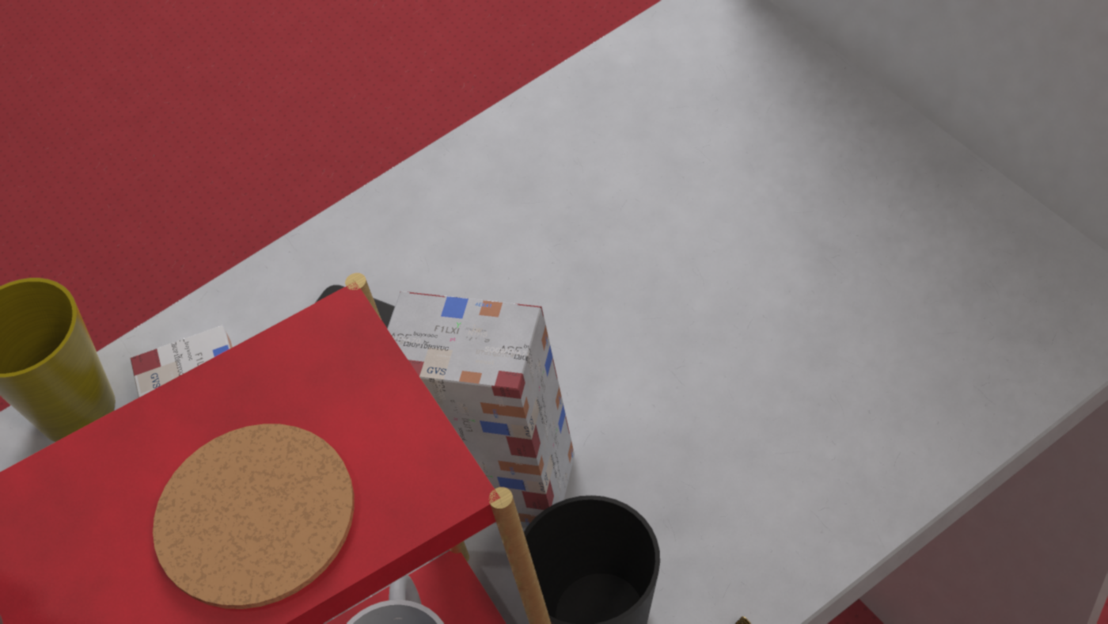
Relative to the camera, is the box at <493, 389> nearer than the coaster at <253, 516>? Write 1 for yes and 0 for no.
0
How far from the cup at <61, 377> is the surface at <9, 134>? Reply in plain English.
My estimate is 71.4 inches.
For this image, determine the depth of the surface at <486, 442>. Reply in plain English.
37.4 inches or so.
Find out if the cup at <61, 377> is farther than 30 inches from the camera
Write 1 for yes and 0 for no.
1
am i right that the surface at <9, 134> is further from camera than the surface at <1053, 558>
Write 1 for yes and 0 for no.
1
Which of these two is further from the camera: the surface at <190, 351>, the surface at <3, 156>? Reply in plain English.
The surface at <3, 156> is the farther one.
